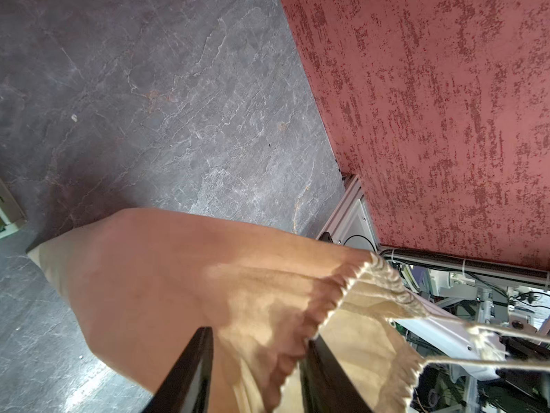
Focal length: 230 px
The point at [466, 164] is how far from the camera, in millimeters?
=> 549 mm
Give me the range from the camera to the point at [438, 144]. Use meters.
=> 0.553 m
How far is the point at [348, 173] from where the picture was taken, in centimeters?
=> 74.1 cm
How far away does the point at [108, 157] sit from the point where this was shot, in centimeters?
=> 27.2 cm
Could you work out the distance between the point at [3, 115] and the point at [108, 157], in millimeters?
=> 94 mm
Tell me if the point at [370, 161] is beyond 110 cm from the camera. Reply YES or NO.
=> NO
